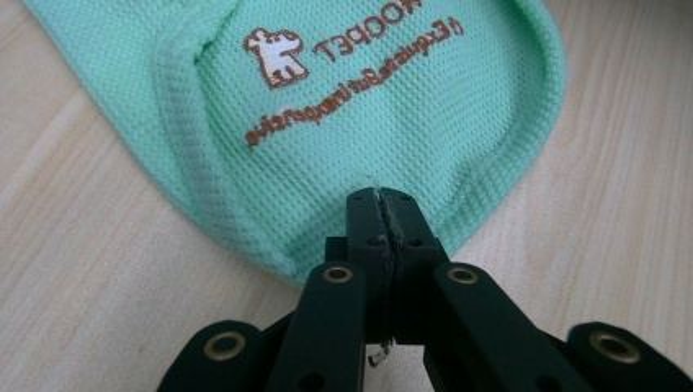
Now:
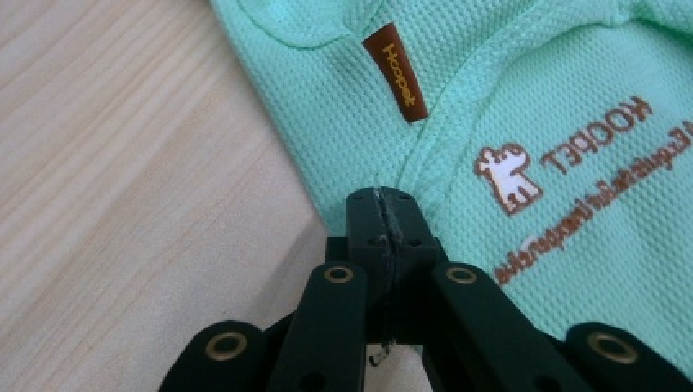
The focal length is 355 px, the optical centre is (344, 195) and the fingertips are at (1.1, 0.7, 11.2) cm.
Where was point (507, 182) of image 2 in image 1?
[275, 60]
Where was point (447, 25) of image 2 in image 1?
out of view
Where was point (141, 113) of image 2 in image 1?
out of view
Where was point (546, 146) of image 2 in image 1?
[322, 36]
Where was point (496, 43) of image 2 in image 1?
out of view
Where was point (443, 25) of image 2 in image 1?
out of view
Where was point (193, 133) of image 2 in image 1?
out of view
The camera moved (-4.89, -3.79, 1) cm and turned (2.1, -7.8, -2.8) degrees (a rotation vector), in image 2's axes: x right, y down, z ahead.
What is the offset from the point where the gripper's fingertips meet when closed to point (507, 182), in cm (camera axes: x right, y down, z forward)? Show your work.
Same point in image 1: (275, 60)
Lens distortion: small
With the camera's turn undone = (275, 60) rotated by (-2.1, 7.8, 2.8) degrees = (331, 75)
Disparity in x = 331 - 507 = -176 px
Pixels from centre = 331 - 344 = -13 px
Depth = (focal length * move right - pixels from centre * move ahead) / disparity = (355 * (-4.89) - (-13) * 1) / (-176) = (-1735.95 - (-13)) / (-176) = -1722.95 / (-176) = 9.8 cm
Right of the camera = (x - centre x) * depth / focal length = (507 - 344) * 9.8 / 355 = 4.5 cm
Down from the camera = (y - centre y) * depth / focal length = (182 - 195) * 9.8 / 355 = -0.4 cm
Offset = (right, down, depth) - fingertips = (4.5, -0.4, 9.8) - (1.1, 0.7, 11.2) = (3.4, -1.1, -1.4) cm
Between the fingers? maybe
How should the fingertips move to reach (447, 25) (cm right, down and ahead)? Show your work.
Same point in image 1: out of view, so can't triangulate
Depth by eye ≈ 11.0 cm
Right of the camera = (x - centre x) * depth / focal length = (447 - 344) * 11.0 / 355 = 3.2 cm
Down from the camera = (y - centre y) * depth / focal length = (25 - 195) * 11.0 / 355 = -5.3 cm
Offset = (right, down, depth) - fingertips = (3.2, -5.3, 11.0) - (1.1, 0.7, 11.2) = (2.1, -6.0, -0.2) cm
Between the fingers? no
